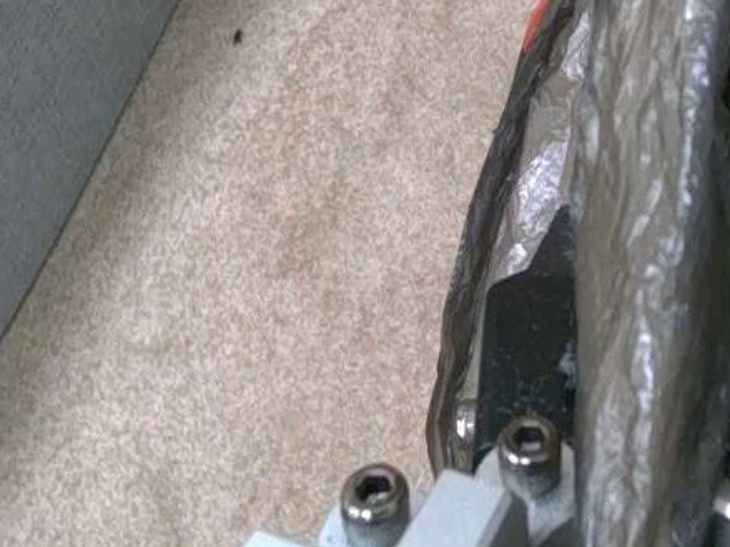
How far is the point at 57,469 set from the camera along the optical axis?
0.638 metres

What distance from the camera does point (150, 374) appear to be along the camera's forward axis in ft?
2.120

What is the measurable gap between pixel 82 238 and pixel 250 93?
164mm

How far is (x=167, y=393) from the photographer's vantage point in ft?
2.078

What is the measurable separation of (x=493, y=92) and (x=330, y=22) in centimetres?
18.4

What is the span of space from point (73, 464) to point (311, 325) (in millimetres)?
180

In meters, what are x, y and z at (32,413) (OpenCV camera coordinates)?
(-0.242, 0.076, 0.667)

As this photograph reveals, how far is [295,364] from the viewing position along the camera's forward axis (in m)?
0.616

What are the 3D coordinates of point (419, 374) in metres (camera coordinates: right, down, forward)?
(0.040, 0.054, 0.581)

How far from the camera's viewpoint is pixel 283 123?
2.375 ft

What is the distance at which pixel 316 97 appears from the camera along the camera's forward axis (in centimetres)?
72.6

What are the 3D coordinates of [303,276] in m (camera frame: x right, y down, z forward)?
(-0.045, 0.001, 0.648)

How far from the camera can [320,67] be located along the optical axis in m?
0.741

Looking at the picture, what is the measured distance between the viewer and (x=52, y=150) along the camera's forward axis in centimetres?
71.7

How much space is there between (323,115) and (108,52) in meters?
0.196

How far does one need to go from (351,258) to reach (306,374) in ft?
0.253

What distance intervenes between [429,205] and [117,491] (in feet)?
0.874

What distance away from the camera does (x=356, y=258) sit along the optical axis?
0.640 meters
